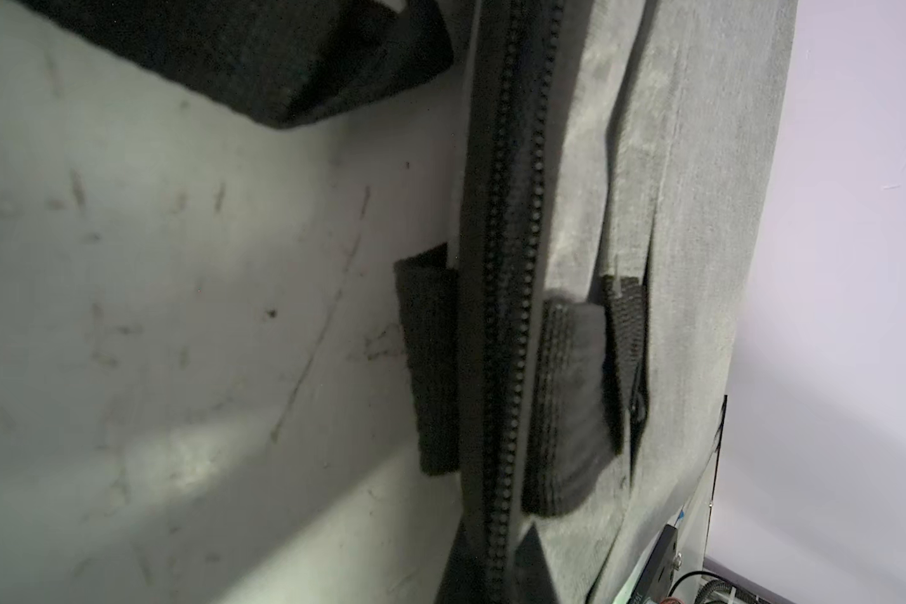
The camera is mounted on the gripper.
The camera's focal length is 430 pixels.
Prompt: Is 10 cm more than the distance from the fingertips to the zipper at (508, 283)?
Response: yep

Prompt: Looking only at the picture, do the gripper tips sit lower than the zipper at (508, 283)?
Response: yep

